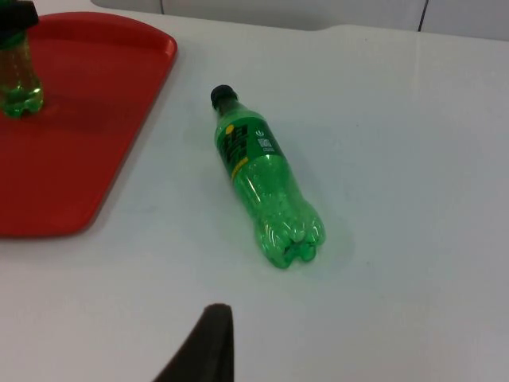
In terms of distance to the camera, which is greater: the red tray or the bottle at pixel [289, 227]? The red tray.
